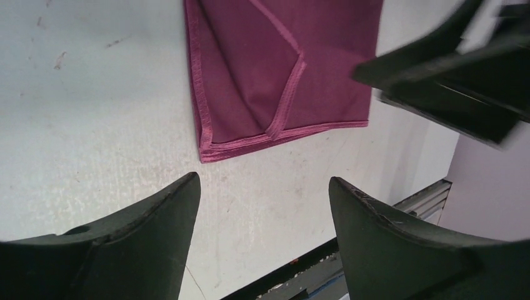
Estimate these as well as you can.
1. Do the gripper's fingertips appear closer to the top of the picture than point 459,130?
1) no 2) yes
1)
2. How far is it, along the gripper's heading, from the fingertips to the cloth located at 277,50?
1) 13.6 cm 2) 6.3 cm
1)
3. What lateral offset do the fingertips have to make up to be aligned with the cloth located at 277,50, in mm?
12 mm right.
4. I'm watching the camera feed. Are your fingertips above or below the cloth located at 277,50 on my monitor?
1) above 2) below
2)
